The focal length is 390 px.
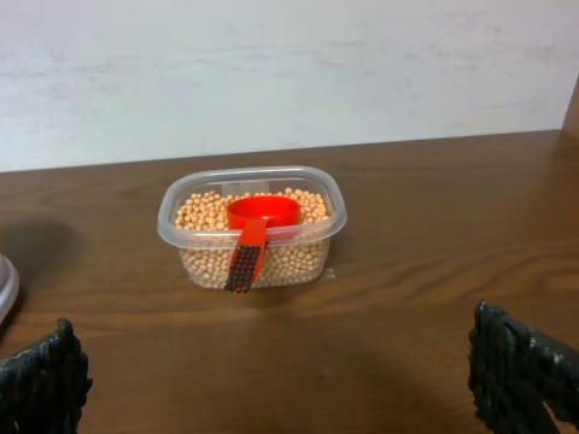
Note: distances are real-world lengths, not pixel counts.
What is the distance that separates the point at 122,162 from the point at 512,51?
23.83 inches

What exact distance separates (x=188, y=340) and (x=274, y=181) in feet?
0.567

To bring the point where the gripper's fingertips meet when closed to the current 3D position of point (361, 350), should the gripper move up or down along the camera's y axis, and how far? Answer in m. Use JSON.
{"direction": "down", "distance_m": 0.065}

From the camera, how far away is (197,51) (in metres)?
0.523

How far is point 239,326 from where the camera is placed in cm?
31.6

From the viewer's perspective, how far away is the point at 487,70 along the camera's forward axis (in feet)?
1.966

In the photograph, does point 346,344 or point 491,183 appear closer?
point 346,344

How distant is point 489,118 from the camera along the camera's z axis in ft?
2.105

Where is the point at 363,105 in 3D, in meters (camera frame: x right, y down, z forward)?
(0.111, -0.169, 0.598)

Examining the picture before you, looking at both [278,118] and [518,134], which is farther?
[518,134]

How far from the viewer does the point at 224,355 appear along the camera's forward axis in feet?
0.957

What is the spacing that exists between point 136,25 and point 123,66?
0.057 metres

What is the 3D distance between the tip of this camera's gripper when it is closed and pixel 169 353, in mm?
226

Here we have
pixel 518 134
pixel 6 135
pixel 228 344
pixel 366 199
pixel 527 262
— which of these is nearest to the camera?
pixel 228 344

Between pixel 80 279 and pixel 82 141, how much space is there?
0.282 meters

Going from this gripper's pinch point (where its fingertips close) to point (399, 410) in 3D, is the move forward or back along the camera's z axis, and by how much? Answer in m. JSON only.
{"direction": "forward", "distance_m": 0.161}

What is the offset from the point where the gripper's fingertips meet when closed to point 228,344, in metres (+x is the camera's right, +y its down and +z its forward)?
(-0.041, 0.064, 0.206)

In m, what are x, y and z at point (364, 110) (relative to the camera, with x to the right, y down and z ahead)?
(0.114, -0.162, 0.602)

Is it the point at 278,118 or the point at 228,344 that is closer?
the point at 228,344

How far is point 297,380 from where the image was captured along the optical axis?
0.899 feet

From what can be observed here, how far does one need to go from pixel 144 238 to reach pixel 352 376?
264mm

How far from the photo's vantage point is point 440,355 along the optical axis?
0.958 ft

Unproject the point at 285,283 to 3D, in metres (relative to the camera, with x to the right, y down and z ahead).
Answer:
(-0.004, 0.060, 0.350)

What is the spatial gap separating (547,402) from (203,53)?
1.797 ft

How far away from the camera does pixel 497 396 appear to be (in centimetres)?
8.2

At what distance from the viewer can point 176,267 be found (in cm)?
38.0

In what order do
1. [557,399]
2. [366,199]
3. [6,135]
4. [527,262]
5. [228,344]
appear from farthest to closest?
[6,135] → [366,199] → [527,262] → [228,344] → [557,399]
